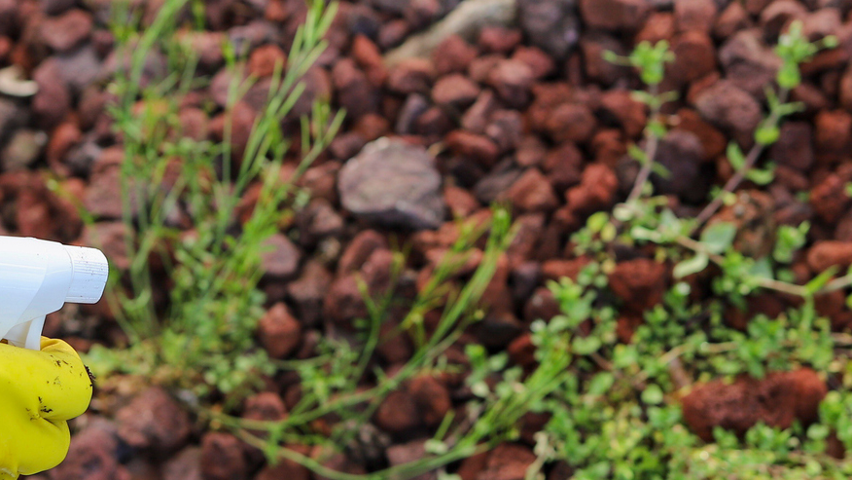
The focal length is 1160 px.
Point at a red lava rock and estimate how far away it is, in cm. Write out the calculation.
Position in the image: (754, 402)
Edges: (684, 414), (826, 390)
Apparent size = √((826 - 684)² + (414 - 390)²) = 144 px
Real size ≈ 7.7 cm
Distance = focal length × real size / apparent size = 1160 × 7.7 / 144 = 62.0 cm
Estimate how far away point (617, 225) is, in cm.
69.4
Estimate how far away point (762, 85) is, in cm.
70.2
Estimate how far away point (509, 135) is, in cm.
73.8
